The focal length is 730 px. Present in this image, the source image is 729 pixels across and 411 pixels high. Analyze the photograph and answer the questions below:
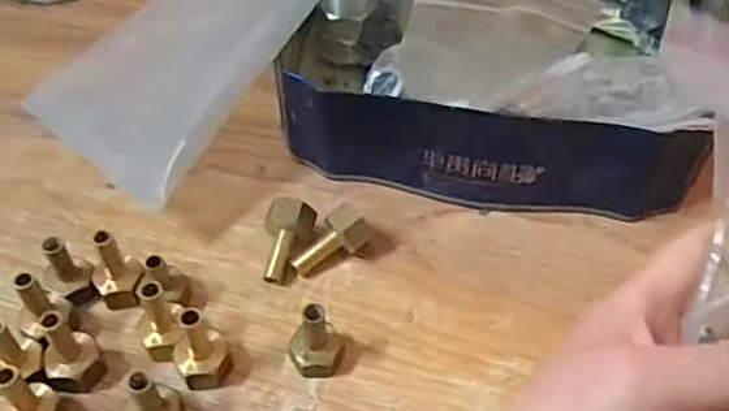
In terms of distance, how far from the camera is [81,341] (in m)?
0.322

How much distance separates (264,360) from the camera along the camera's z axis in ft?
1.108

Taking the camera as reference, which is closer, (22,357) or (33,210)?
(22,357)

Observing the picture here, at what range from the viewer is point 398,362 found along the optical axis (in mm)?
336

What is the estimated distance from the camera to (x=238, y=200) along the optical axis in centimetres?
40.2

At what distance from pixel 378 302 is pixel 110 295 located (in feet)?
0.431

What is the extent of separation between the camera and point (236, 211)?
1.308ft

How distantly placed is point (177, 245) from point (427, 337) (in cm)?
13.9

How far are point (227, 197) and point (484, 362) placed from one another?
16.7 cm

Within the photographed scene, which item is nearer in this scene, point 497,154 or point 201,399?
point 201,399

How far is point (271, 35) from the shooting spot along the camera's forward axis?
0.393 metres

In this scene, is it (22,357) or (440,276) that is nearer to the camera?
(22,357)

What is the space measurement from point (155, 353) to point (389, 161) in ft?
0.508

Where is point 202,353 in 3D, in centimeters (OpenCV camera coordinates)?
(-7.1, 6.4, 31.8)

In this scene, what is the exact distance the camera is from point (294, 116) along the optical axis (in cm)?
40.3

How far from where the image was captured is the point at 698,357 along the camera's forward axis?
0.686ft

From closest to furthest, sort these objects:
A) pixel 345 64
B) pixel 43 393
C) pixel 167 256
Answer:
pixel 43 393 → pixel 167 256 → pixel 345 64

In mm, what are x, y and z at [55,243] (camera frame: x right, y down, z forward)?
(-145, 18, 341)

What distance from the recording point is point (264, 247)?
14.96 inches

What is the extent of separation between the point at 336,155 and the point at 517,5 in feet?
0.414

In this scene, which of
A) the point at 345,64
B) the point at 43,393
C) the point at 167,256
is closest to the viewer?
the point at 43,393

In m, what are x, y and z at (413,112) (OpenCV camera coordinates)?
(0.025, -0.047, 0.372)
